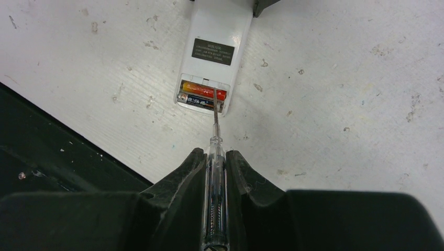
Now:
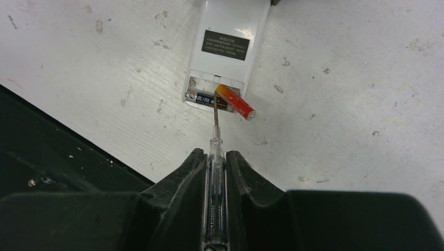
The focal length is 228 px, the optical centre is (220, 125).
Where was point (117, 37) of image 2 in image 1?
[110, 38]
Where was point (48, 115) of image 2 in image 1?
[42, 110]
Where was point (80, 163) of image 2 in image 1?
[71, 157]
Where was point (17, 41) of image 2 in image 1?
[15, 39]
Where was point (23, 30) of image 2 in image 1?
[22, 29]
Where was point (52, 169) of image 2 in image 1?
[42, 163]
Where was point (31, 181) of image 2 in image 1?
[22, 174]
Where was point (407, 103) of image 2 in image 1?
[372, 102]
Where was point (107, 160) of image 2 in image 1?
[97, 154]
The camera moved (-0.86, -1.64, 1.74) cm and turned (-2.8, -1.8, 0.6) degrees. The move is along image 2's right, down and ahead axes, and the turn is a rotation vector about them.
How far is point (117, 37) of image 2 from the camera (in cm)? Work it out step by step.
In image 1: (110, 38)
Lens distortion: small
Without the rotation = (110, 38) rotated by (2.8, 1.8, -0.6) degrees = (116, 28)
Shift in y = 28 - 37 = -9 px, too small to triangulate
Depth by eye ≈ 20.9 cm
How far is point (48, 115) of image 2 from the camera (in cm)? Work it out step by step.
In image 1: (42, 110)
Lens distortion: small
Without the rotation = (42, 110) rotated by (2.8, 1.8, -0.6) degrees = (52, 101)
Shift in y = 101 - 115 = -14 px
Pixels from centre = 101 - 125 = -24 px
Depth = (focal length * move down - pixels from centre * move ahead) / shift = (228 * (-1.64) - (-24) * 1.74) / (-14) = (-373.92 - (-41.76)) / (-14) = -332.16 / (-14) = 23.7 cm
